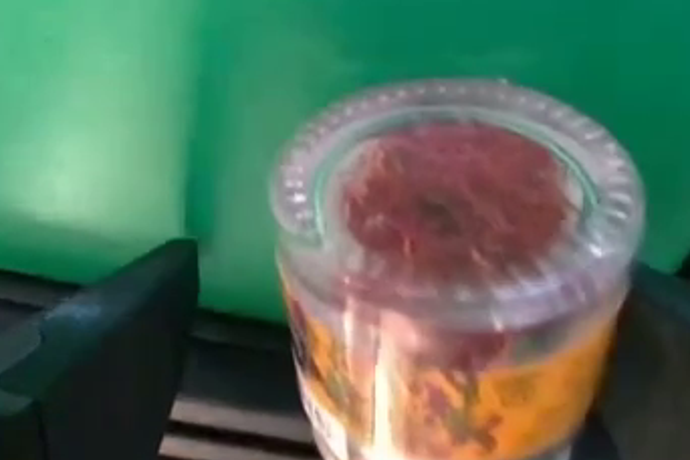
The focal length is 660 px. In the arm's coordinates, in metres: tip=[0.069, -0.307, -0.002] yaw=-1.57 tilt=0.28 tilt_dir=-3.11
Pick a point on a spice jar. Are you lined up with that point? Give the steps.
Spice jar: pixel (458, 269)
Going straight down, the gripper lands at: (360, 267)
Offset right in the image ≈ 0.007 m
Offset up in the image ≈ 0.030 m
Image right, in the arm's axes = (cos(yaw), sin(yaw)) = (cos(-1.57), sin(-1.57)) = (0.001, -1.000)
Image up, in the arm's axes = (-sin(yaw), cos(yaw)) = (1.000, 0.001)
Move = offset right × image right + offset up × image up = 0.007 × (0.001, -1.000) + 0.030 × (1.000, 0.001) = (0.030, -0.007) m
Goal = tip + move = (0.069, -0.307) + (0.030, -0.007) = (0.099, -0.314) m
Distance to move = √(0.030² + (-0.007)²) = 0.031 m
Lined up (within 0.02 m)? 0.031 ≥ 0.02, so no
